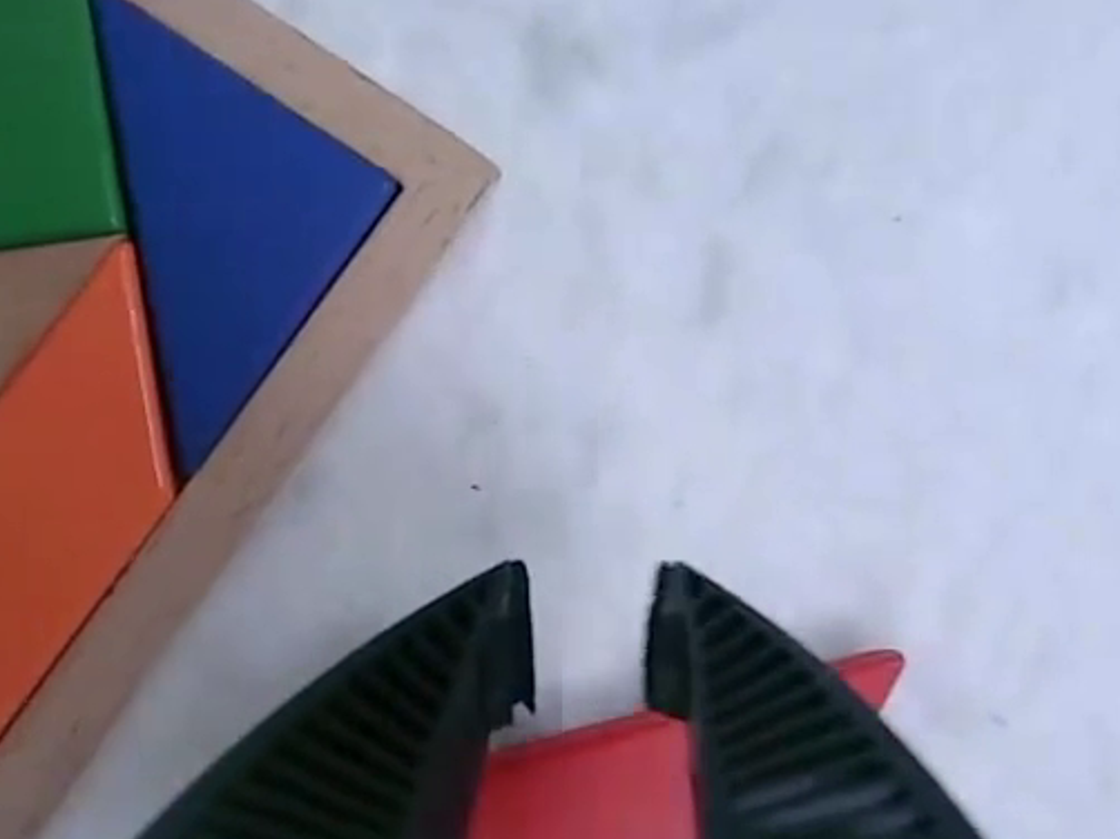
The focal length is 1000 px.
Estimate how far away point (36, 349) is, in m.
0.129
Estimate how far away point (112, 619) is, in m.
0.131
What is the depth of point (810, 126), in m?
0.151
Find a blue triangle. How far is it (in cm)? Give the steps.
Location: (253, 206)
Edge pixels: (135, 233), (397, 186)
Size in the image = sqrt((397 - 135)^2 + (233 - 186)^2) = 266 px
True size ≈ 3.4 cm
Depth = focal length * true size / size in the image = 1000 * 3.4 / 266 = 12.8 cm
